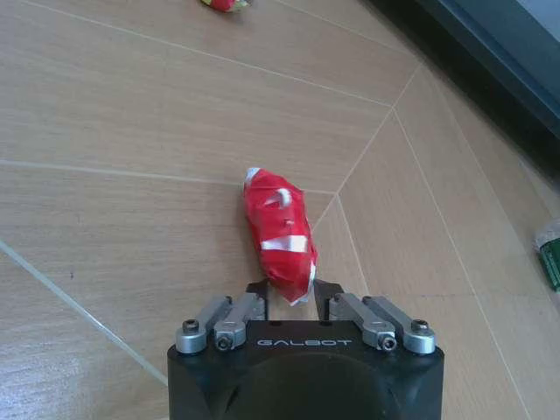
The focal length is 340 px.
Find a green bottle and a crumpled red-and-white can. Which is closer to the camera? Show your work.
Green bottle: pixel (549, 258), depth ≈ 40.6 cm
Crumpled red-and-white can: pixel (280, 227), depth ≈ 20.8 cm
Depths: 20.8 < 40.6
Closer: crumpled red-and-white can
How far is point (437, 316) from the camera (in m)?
0.293
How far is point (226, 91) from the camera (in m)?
0.300
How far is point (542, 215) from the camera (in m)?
0.489
